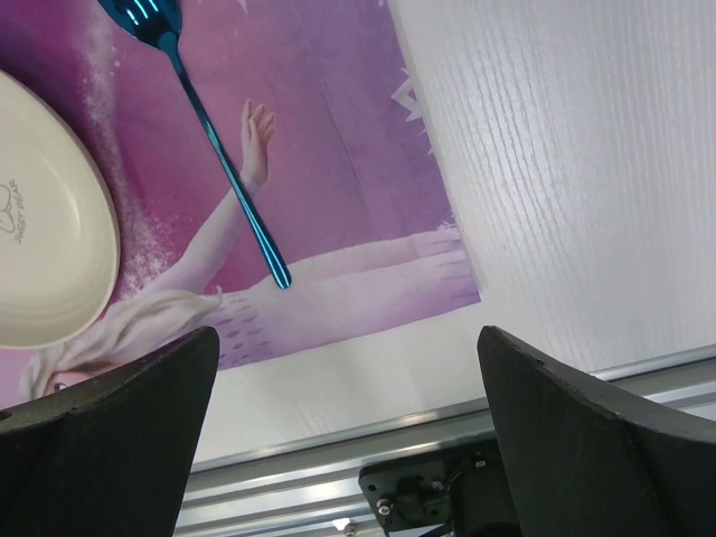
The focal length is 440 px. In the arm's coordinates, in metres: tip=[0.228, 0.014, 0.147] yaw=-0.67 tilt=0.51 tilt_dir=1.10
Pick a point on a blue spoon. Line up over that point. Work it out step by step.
Blue spoon: pixel (152, 21)
Spot straight below the gripper: (373, 226)
Gap right in the picture ≈ -0.115 m
Gap up in the picture ≈ 0.110 m
Picture right, in the arm's axes = (cos(yaw), sin(yaw)) = (cos(-0.67), sin(-0.67)) = (0.784, -0.621)
Picture up, in the arm's axes = (-sin(yaw), cos(yaw)) = (0.621, 0.784)
Move = gap right × picture right + gap up × picture up = -0.115 × (0.784, -0.621) + 0.110 × (0.621, 0.784) = (-0.022, 0.158) m
Goal = tip + move = (0.228, 0.014) + (-0.022, 0.158) = (0.206, 0.172) m
Distance to move = √((-0.022)² + 0.158²) = 0.160 m
Lined up already (within 0.02 m)? 0.160 ≥ 0.02, so no
